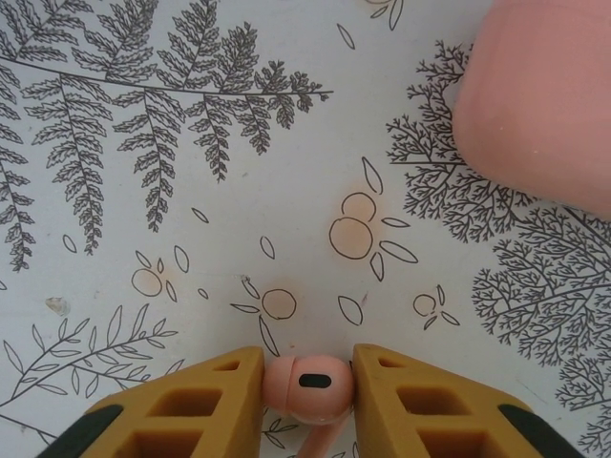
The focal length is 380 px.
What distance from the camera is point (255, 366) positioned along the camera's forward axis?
8.1 centimetres

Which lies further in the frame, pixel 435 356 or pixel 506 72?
pixel 435 356

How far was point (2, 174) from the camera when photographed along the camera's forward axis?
0.10 m

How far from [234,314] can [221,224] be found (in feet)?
0.07

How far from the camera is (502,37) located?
2.81 inches

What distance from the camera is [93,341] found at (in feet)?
0.32

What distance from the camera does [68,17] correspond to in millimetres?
91

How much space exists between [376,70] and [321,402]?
7.7 centimetres

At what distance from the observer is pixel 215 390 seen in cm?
7.1

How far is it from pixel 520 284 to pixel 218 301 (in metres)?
0.07

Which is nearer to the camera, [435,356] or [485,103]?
[485,103]

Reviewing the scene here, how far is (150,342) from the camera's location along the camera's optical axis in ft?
0.32

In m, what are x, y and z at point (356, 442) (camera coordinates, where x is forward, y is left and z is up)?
(0.096, -0.013, -0.055)

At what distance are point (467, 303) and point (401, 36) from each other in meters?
0.07

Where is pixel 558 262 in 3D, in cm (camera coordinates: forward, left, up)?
(9.0, -6.1, -0.8)

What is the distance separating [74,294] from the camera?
0.317 ft

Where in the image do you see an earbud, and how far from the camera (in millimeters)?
(307, 384), 83 millimeters

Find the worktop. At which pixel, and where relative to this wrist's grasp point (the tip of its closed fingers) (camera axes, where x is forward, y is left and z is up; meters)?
(239, 191), offset (-0.001, 0.017, 0.043)
